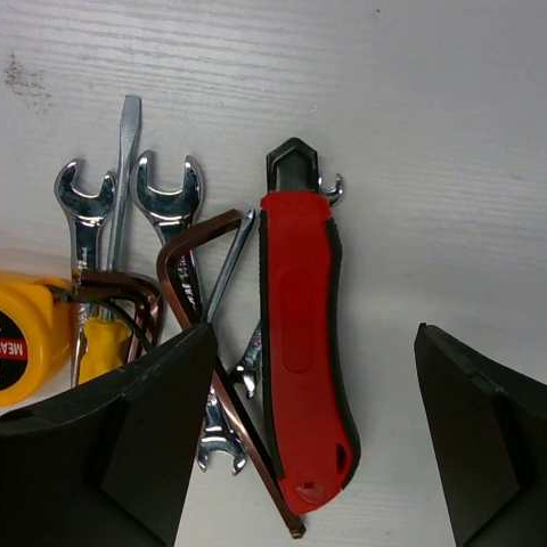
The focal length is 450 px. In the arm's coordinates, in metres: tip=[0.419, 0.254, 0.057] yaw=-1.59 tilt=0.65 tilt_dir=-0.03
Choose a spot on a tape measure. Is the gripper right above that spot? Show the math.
Tape measure: pixel (11, 331)
Where the gripper would land: (313, 308)
Gap right in the picture ≈ -0.121 m
Gap up in the picture ≈ -0.007 m
Picture right, in the arm's axes = (cos(yaw), sin(yaw)) = (cos(-1.59), sin(-1.59)) = (-0.019, -1.000)
Picture up, in the arm's axes = (-sin(yaw), cos(yaw)) = (1.000, -0.019)
Move = gap right × picture right + gap up × picture up = -0.121 × (-0.019, -1.000) + (-0.007) × (1.000, -0.019) = (-0.005, 0.121) m
Goal = tip + move = (0.419, 0.254) + (-0.005, 0.121) = (0.414, 0.375) m
Length of the move = √((-0.005)² + 0.121²) = 0.121 m
Lined up (within 0.02 m)? 0.121 ≥ 0.02, so no
